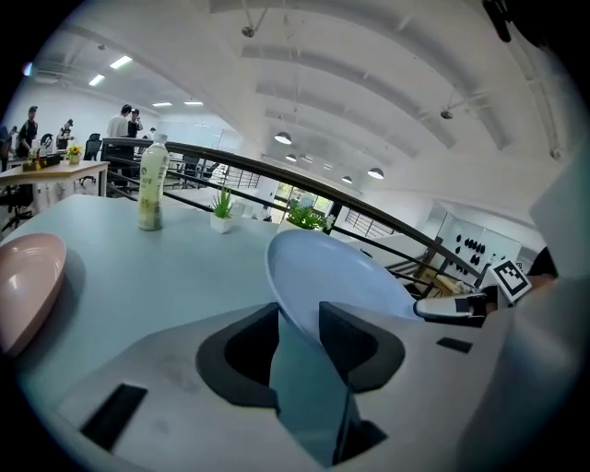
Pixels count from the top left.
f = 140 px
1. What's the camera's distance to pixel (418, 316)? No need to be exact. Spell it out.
One hundred fifty millimetres.
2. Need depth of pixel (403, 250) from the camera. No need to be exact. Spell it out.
Two thousand four hundred fifty-six millimetres.
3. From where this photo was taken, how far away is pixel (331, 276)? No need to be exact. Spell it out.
One hundred ninety-five millimetres.
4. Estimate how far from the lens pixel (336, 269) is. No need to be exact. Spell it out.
Two hundred eight millimetres.
